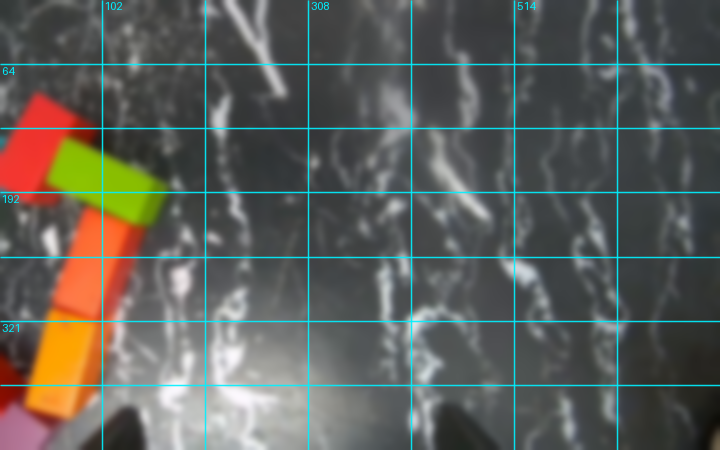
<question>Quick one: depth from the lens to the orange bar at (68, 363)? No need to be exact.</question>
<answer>185 millimetres</answer>
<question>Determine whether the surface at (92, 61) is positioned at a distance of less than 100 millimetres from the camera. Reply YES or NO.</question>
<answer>NO</answer>
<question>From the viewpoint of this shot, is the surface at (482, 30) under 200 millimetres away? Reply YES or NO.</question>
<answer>NO</answer>
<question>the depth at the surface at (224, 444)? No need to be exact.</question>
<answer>235 millimetres</answer>
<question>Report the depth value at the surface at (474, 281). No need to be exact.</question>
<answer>275 millimetres</answer>
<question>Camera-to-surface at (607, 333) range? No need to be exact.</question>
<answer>299 millimetres</answer>
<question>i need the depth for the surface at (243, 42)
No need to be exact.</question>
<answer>236 millimetres</answer>
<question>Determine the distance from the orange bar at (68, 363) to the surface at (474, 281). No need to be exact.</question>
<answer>276 millimetres</answer>
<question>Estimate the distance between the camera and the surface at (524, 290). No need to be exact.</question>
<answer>284 millimetres</answer>
